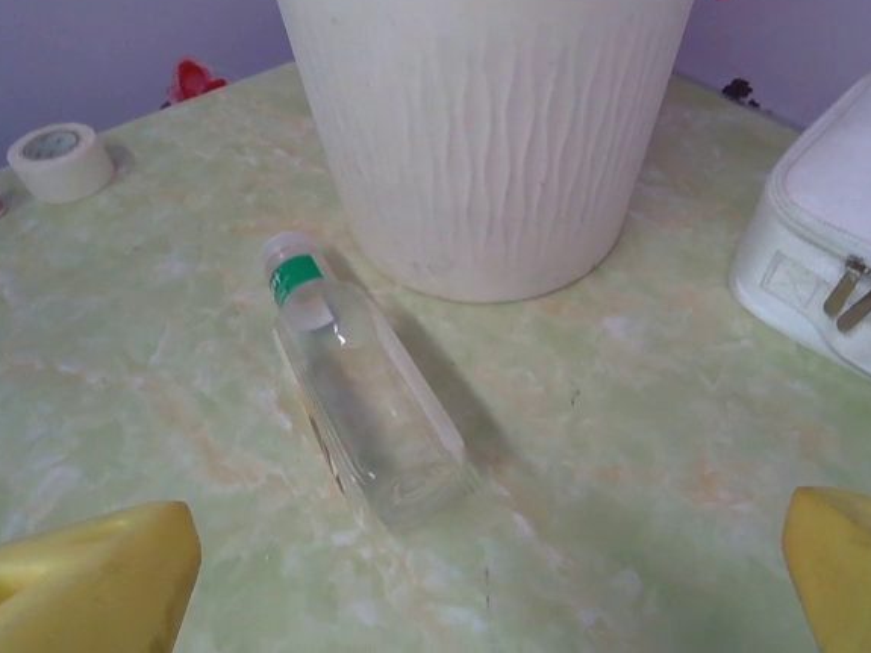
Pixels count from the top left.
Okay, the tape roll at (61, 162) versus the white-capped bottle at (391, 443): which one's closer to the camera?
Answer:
The white-capped bottle
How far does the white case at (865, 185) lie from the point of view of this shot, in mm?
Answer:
Around 348 mm
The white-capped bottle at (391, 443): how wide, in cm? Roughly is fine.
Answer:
Around 6 cm
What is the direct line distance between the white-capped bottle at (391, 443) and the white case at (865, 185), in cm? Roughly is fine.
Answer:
Around 32 cm
